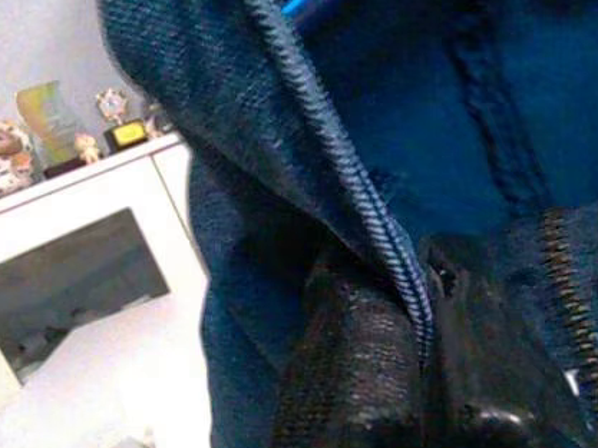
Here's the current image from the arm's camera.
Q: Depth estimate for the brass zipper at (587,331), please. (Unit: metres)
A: About 0.111 m from the camera.
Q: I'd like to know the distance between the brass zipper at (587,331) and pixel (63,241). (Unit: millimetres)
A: Estimated: 924 mm.
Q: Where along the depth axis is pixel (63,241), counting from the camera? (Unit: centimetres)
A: Looks like 93.6 cm.
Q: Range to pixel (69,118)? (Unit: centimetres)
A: Roughly 121.8 cm from the viewpoint.
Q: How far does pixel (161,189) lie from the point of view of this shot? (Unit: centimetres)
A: Approximately 99.5 cm.
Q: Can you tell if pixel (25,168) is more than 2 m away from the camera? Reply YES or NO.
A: NO
